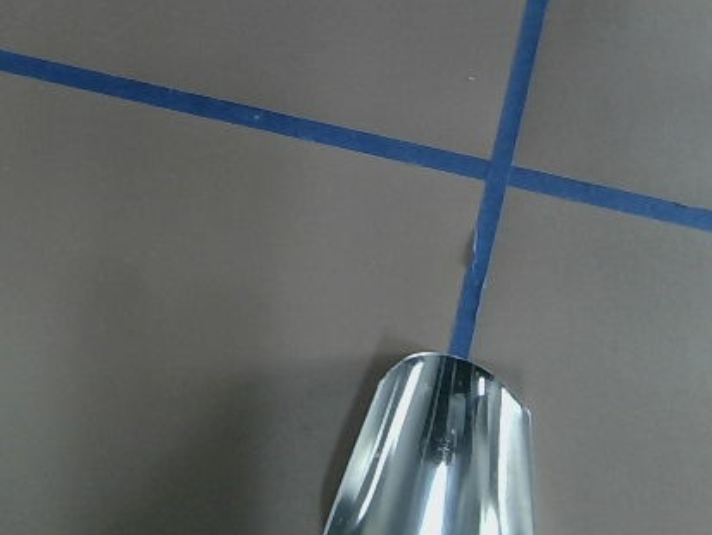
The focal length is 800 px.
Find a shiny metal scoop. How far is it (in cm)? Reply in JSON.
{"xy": [431, 513], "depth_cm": 35.6}
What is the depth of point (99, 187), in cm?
38.6
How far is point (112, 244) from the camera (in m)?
0.385
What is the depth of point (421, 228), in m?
0.384
